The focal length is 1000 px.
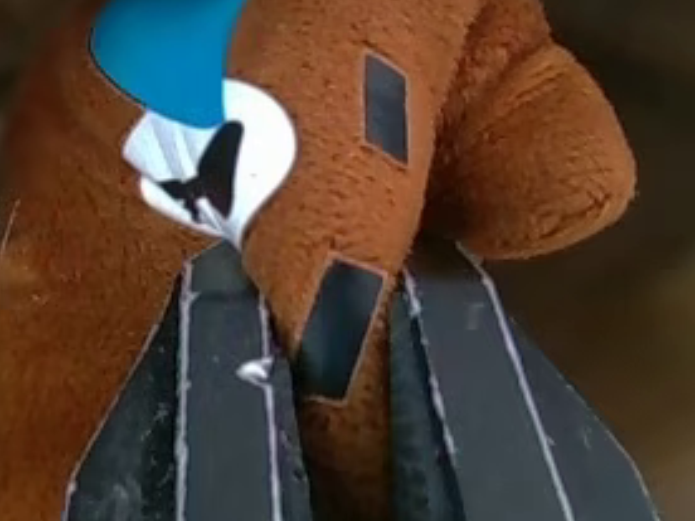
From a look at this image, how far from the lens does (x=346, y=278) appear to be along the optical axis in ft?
0.240

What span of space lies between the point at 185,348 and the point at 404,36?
34mm

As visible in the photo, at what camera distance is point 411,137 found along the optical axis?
8.2 centimetres

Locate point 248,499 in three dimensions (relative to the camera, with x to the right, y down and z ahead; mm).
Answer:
(-6, 14, 62)

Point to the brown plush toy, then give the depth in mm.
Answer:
(288,124), 79 mm

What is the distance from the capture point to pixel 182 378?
0.068 meters

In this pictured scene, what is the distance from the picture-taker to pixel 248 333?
0.228 ft

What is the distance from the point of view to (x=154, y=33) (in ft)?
0.312

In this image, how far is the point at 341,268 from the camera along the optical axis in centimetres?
7.3

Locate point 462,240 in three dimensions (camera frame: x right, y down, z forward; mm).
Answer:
(10, -2, 93)

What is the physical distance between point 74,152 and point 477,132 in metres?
0.040

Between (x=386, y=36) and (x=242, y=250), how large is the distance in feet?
0.074

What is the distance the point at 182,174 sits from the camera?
0.085 meters

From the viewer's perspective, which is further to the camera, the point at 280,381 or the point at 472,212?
the point at 472,212

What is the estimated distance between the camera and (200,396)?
66 mm

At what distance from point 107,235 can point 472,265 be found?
0.035 metres

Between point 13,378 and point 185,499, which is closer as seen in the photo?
point 185,499

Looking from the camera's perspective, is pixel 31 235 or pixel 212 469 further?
pixel 31 235
